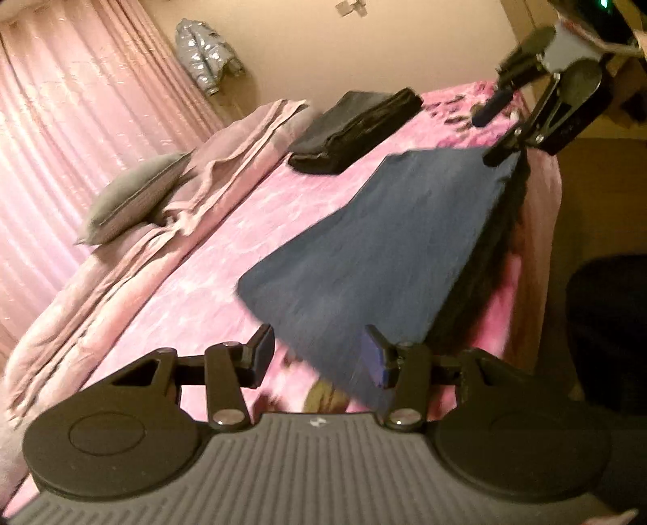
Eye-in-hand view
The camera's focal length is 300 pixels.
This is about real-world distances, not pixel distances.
Going straight from the point at (x=227, y=279) to the point at (x=188, y=199) covers 0.400 m.
Looking at the point at (x=188, y=199) and the point at (x=318, y=281), the one further back is the point at (x=188, y=199).
As the crow flies, the point at (x=168, y=114) to the point at (x=499, y=372) is 2.279 m.
Between the point at (x=227, y=279) and the point at (x=104, y=413), the one that lies farther from the camera is the point at (x=227, y=279).
In this photo, of the point at (x=120, y=271) and the point at (x=168, y=114), the one closer to the camera is the point at (x=120, y=271).
From where the picture was taken, the point at (x=499, y=372) is about 0.075 m away.
